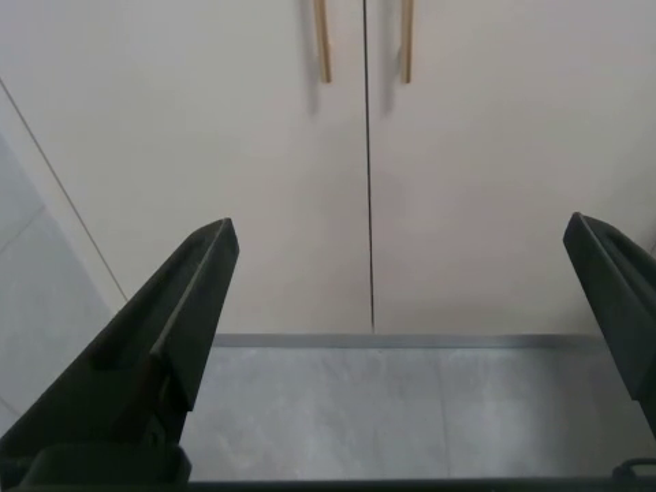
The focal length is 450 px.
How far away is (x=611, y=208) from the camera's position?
54.5cm

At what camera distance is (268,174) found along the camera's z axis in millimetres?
555

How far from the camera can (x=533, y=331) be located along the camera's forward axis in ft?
2.352

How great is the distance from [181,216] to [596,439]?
74.3 cm

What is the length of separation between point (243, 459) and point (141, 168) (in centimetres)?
47.7

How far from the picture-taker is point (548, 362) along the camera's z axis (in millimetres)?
790

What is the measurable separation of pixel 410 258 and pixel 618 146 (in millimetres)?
297

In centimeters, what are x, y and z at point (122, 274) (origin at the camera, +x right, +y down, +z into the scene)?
(-31.1, 4.3, 69.6)

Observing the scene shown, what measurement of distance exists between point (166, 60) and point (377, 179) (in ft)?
0.866

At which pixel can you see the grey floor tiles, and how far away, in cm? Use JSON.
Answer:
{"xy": [343, 409], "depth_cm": 76.2}

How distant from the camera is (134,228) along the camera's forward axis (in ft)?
2.078

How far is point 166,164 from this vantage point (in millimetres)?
560

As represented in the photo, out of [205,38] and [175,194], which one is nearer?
[205,38]

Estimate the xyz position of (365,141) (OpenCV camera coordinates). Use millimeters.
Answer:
(44, -121, 512)

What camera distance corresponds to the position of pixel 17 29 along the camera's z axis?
1.533ft

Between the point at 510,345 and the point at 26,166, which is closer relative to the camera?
the point at 26,166

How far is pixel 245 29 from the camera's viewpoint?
0.443m
